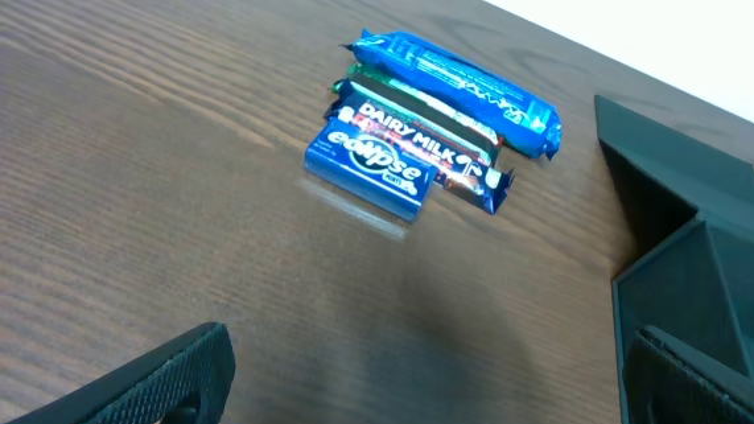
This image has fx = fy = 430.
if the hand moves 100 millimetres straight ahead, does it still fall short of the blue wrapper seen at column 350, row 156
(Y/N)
Y
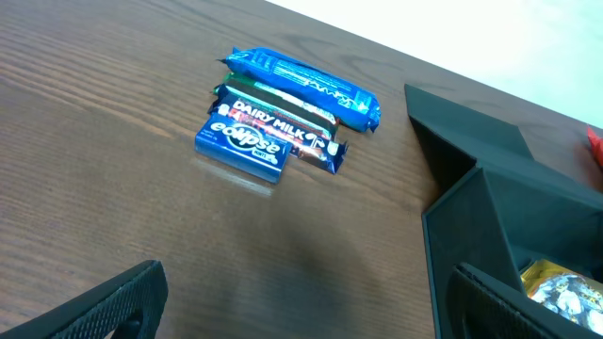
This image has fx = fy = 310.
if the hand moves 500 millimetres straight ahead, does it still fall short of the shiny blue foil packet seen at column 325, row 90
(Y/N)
N
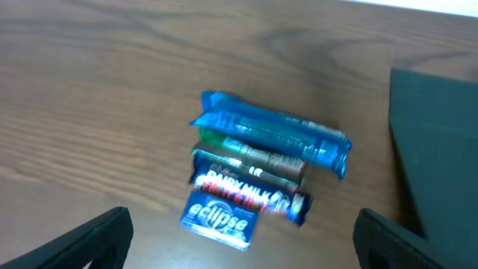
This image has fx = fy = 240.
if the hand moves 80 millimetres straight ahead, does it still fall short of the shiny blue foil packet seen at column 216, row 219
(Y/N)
Y
